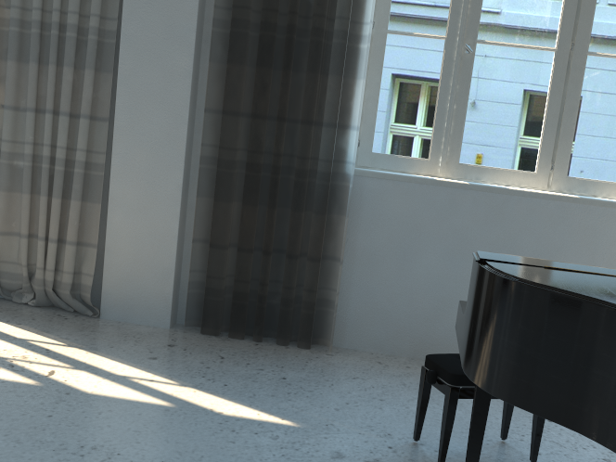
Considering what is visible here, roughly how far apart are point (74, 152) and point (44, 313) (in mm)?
836

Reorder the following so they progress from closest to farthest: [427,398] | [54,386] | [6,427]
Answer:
1. [6,427]
2. [427,398]
3. [54,386]

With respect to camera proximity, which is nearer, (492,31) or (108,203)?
(492,31)

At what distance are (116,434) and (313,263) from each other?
1.53m

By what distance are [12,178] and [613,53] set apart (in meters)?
3.07

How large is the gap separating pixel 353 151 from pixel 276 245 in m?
0.61

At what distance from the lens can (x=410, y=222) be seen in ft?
13.5

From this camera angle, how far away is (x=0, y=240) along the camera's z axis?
4307 millimetres

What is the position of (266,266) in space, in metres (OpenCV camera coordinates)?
(-0.20, 0.18, 4.09)

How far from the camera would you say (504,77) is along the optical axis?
160 inches

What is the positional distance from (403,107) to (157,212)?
4.40 ft

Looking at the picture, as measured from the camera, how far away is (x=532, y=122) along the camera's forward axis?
13.3 feet

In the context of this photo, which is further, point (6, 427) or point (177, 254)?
point (177, 254)

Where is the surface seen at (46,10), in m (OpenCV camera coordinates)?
(-1.30, -1.10, 4.19)

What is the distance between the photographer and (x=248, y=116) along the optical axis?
163 inches

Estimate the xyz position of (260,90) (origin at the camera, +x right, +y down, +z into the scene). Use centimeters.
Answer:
(-23, -67, 399)

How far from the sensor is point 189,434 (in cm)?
286

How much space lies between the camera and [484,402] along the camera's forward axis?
7.63 feet

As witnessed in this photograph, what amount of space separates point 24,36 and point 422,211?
2.18 meters

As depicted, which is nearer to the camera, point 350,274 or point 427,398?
point 427,398

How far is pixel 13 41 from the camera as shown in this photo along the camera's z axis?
4173mm

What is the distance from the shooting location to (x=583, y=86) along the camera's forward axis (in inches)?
158

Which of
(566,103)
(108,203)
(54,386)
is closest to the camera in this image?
(54,386)
